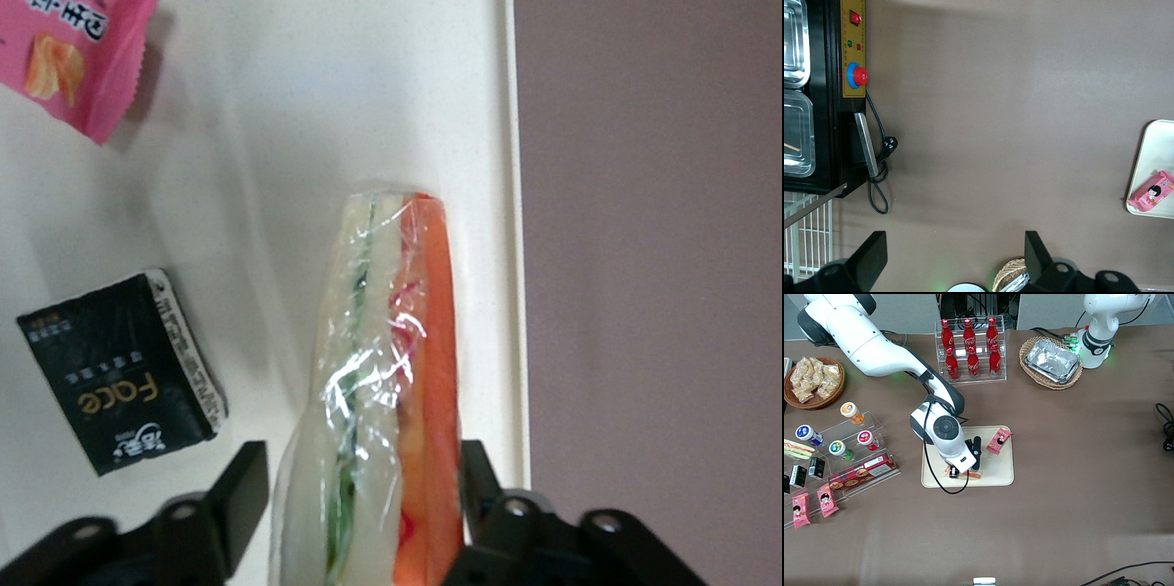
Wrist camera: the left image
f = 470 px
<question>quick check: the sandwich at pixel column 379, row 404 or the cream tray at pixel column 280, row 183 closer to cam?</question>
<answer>sandwich</answer>
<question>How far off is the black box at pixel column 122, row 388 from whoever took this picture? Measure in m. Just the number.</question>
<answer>0.182</answer>
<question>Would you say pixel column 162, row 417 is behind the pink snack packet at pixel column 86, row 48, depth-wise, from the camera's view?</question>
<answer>Yes.</answer>
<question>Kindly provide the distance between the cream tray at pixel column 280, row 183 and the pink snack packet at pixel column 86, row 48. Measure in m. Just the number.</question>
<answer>0.078</answer>
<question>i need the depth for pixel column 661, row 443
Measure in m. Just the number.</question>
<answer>0.227</answer>
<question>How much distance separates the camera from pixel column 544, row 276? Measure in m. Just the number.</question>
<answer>0.210</answer>
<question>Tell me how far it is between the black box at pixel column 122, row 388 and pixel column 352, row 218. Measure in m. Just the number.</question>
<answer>0.111</answer>
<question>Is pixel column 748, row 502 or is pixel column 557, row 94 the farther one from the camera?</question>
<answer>pixel column 748, row 502</answer>
